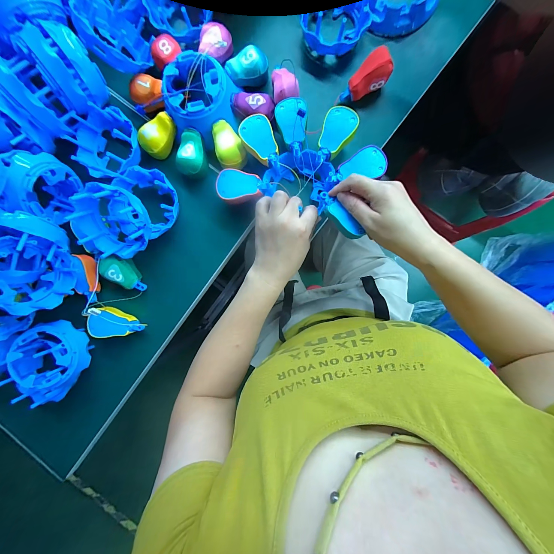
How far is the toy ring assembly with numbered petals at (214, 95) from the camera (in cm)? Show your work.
Opposite edges: (130, 93), (298, 93)
Real size ≈ 26.1 cm
Apparent size = 298 − 130 = 168 px
Focal length ≈ 240 px
Depth = focal length × real size ÷ apparent size = 240 × 26.1 ÷ 168 = 37.3 cm
